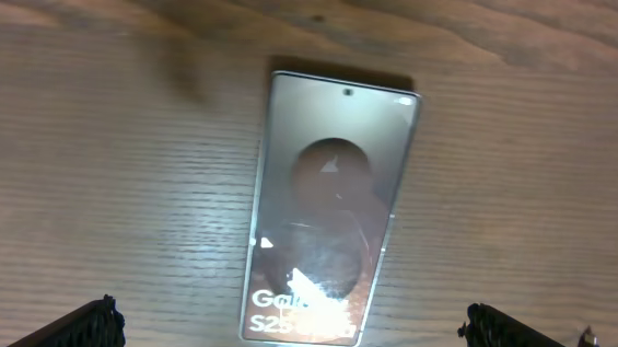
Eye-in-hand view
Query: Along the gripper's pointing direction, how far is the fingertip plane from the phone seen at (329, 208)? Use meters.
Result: 0.107 m.
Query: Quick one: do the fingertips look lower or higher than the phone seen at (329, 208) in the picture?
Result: Lower.
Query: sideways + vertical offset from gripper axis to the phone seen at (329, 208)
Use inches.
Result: Right: 0.7 in, down: 0.9 in.
